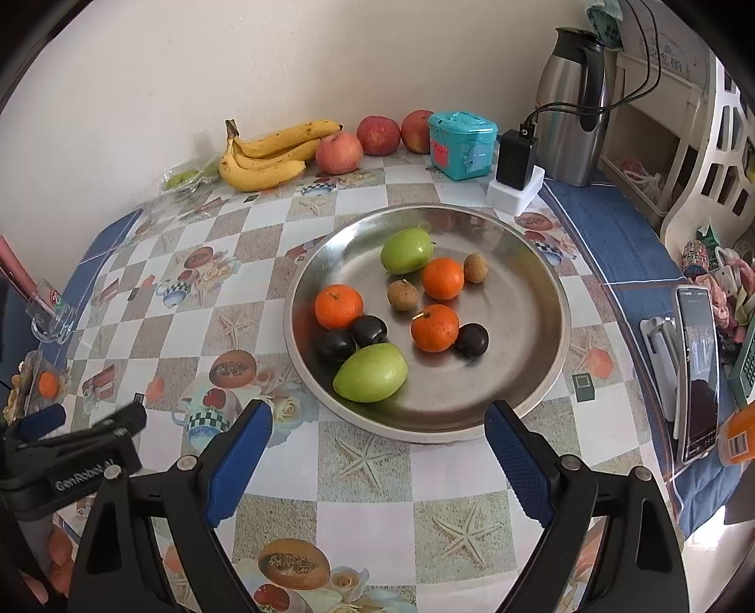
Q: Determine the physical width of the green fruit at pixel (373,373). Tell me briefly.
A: 4.9 centimeters wide.
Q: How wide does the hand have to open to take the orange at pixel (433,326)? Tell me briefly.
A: Looks like 3.6 centimeters.
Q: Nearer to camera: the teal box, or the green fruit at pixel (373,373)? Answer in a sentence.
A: That's the green fruit.
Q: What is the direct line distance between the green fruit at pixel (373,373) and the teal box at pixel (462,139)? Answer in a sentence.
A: My estimate is 30.8 centimeters.
